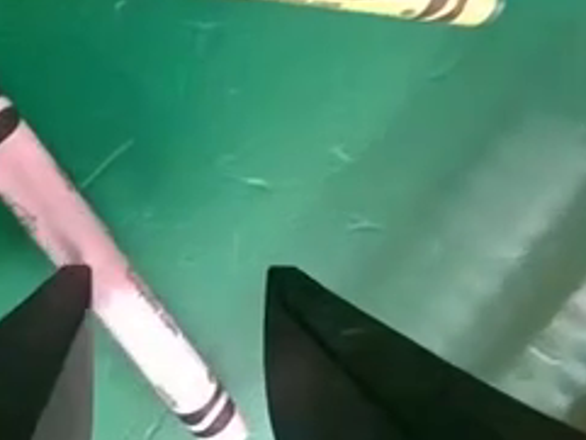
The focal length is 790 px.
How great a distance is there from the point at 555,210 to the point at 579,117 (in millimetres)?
18

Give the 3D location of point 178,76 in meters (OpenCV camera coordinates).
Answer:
(-0.017, -0.021, 0.112)

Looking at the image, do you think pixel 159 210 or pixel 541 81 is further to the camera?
pixel 541 81

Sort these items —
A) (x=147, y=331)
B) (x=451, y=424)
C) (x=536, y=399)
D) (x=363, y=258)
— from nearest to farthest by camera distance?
(x=451, y=424)
(x=147, y=331)
(x=363, y=258)
(x=536, y=399)

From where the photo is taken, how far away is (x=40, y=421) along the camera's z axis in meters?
0.06

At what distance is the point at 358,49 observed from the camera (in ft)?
0.41

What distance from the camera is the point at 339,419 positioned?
0.271 ft

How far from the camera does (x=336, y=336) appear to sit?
0.09 meters

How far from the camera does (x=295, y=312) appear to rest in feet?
0.30

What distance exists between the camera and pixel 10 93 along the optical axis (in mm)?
101

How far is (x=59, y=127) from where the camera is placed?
10.6 cm

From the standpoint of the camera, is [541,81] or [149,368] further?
[541,81]

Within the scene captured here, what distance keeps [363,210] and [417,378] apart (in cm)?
6.1

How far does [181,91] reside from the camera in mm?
113

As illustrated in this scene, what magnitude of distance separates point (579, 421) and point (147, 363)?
0.11m

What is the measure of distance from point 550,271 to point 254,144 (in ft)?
0.23

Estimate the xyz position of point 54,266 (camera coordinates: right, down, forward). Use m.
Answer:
(-0.035, 0.007, 0.111)

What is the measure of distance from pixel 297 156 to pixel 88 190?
0.03m

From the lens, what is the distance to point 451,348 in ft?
0.53

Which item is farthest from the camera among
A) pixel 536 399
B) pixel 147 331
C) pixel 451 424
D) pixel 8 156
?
pixel 536 399

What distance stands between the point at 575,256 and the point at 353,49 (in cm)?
6.9

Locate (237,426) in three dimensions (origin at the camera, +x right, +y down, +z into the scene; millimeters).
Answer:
(-10, 34, 134)

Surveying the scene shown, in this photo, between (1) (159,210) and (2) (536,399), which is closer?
(1) (159,210)
